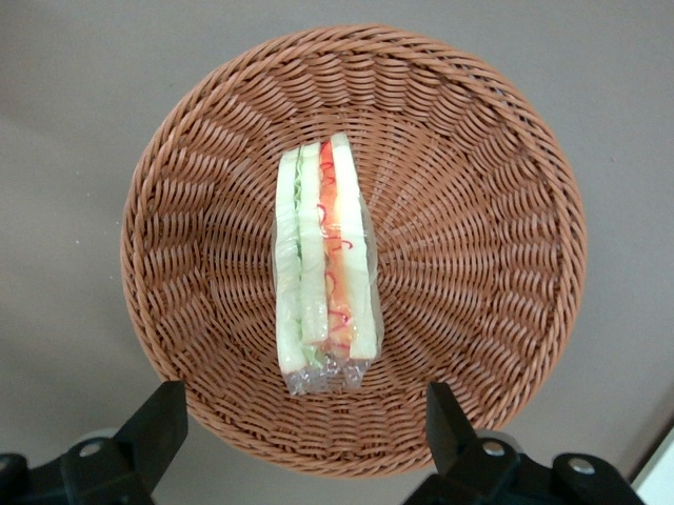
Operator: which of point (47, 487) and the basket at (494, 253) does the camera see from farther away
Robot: the basket at (494, 253)
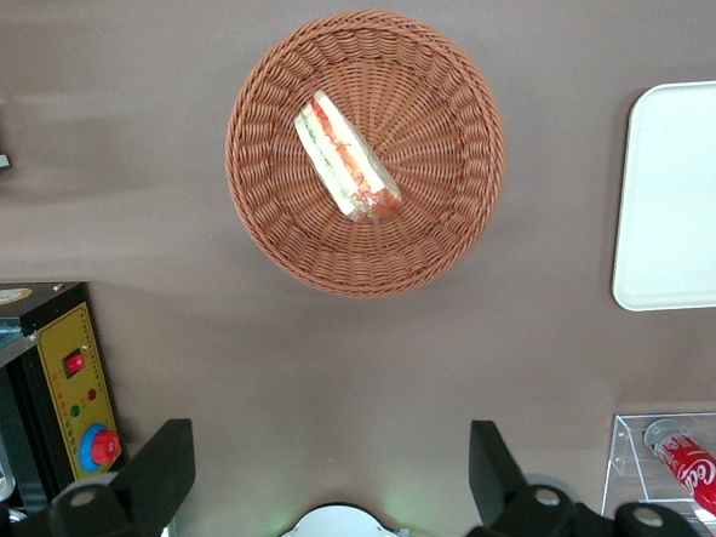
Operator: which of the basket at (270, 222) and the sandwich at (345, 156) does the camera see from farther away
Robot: the basket
